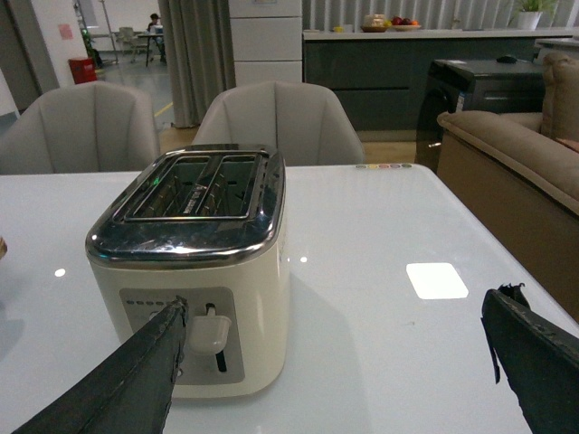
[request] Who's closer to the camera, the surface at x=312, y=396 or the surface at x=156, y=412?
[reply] the surface at x=156, y=412
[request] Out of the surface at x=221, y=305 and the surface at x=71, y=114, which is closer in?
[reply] the surface at x=221, y=305
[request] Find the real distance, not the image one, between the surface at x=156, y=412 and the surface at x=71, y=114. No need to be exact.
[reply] 46 inches
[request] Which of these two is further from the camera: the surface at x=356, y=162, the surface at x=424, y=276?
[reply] the surface at x=356, y=162
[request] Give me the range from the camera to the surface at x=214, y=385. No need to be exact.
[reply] 12 inches
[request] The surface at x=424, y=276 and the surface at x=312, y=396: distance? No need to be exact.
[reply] 10 inches
